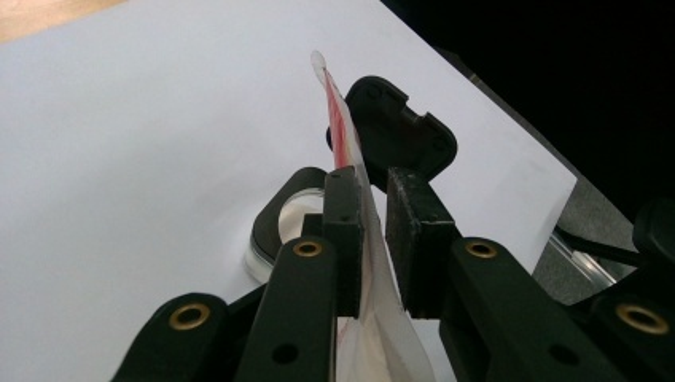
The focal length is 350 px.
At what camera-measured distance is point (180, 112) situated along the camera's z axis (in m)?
0.319

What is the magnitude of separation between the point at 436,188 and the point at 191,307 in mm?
343

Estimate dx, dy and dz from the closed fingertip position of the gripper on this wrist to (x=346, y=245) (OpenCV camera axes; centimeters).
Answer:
(-0.8, 1.1, -3.0)

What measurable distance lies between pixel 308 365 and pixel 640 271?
0.443 meters

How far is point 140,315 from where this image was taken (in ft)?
0.811

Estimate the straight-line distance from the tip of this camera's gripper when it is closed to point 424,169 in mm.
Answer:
104

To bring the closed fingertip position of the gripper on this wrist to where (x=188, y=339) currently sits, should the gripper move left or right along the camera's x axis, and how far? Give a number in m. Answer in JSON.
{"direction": "left", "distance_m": 0.033}

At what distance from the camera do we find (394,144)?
20.5 cm

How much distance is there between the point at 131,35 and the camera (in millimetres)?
334

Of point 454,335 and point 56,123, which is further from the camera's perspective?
point 56,123

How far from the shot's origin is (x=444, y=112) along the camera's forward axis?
42.5cm

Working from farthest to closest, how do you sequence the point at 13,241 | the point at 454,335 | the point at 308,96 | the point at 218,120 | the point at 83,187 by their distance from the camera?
the point at 308,96, the point at 218,120, the point at 83,187, the point at 13,241, the point at 454,335

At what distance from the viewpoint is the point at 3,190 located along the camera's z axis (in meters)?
0.250

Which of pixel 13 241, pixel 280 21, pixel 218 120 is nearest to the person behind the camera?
pixel 13 241

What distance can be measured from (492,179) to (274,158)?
255 mm

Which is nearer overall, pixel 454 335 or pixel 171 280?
pixel 454 335

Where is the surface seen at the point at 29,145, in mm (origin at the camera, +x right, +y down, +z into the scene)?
(-241, -36, 268)

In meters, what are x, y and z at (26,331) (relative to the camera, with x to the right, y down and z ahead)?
(-0.202, 0.091, 0.223)

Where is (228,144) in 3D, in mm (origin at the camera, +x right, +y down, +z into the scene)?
(-102, -44, 322)

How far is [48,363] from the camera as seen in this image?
0.221 metres

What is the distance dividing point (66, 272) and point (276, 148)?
0.190m

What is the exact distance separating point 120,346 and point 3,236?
0.112 metres

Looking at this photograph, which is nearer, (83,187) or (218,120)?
(83,187)

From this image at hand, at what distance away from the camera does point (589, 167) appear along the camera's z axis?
1106 millimetres

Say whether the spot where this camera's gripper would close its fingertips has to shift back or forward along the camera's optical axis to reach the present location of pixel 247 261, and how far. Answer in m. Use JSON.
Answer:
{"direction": "forward", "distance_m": 0.148}

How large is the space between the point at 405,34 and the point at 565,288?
120.8 cm

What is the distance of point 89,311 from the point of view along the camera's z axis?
0.238 m
